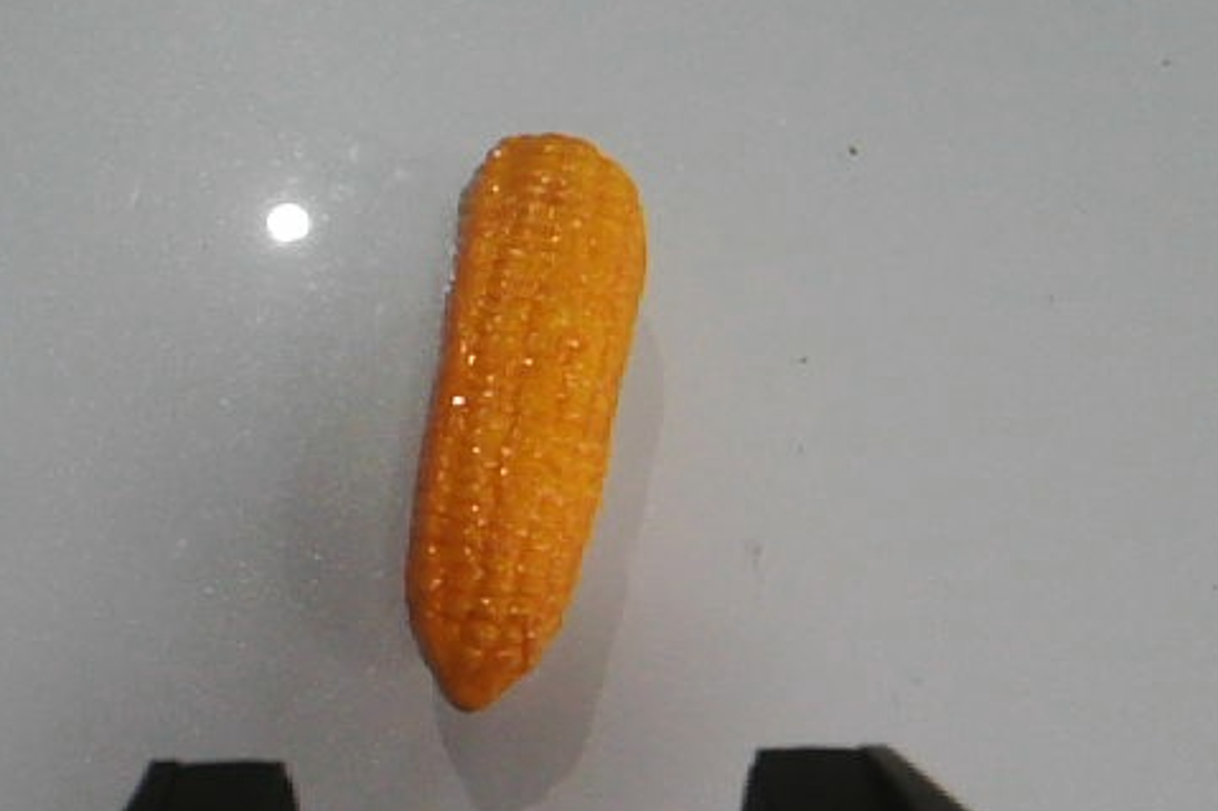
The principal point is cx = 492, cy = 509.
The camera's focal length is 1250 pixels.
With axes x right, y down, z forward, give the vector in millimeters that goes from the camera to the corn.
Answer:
(11, -47, 277)
